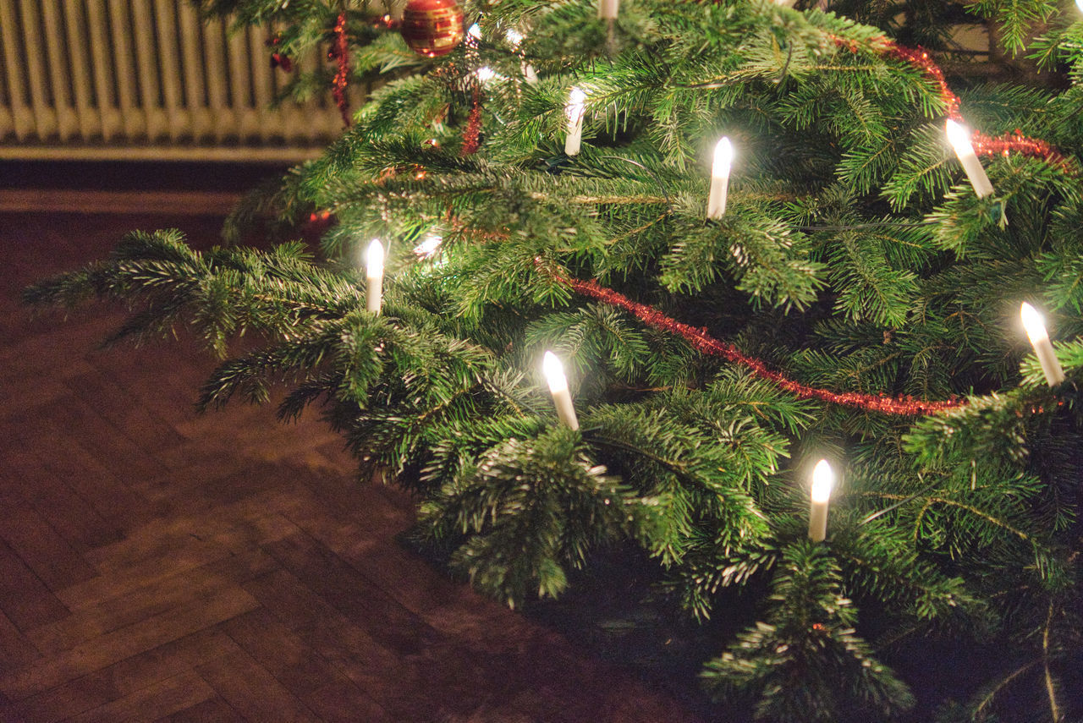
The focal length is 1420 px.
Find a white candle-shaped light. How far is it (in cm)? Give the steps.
Position in the image: (1042, 344)
Opposite edges: (1024, 302), (1058, 383)
Apparent size = √((1058 - 1024)² + (383 - 302)²) = 88 px
Physical size ≈ 9.8 cm
Distance = focal length · physical size / apparent size = 1420 · 9.8 / 88 = 158.1 cm
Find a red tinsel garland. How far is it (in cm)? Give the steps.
Position in the image: (753, 363)
Opposite edges: (561, 278), (961, 405)
Apparent size = √((961 - 561)² + (405 - 278)²) = 420 px
Physical size ≈ 57.4 cm
Distance = focal length · physical size / apparent size = 1420 · 57.4 / 420 = 194.1 cm
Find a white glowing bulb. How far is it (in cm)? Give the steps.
Position in the image: (719, 178)
Opposite edges: (714, 217), (726, 136)
Apparent size = √((726 - 714)² + (217 - 136)²) = 82 px
Physical size ≈ 9.7 cm
Distance = focal length · physical size / apparent size = 1420 · 9.7 / 82 = 168.0 cm
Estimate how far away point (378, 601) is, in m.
2.473
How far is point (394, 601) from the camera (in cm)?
247.7
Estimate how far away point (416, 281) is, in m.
1.995
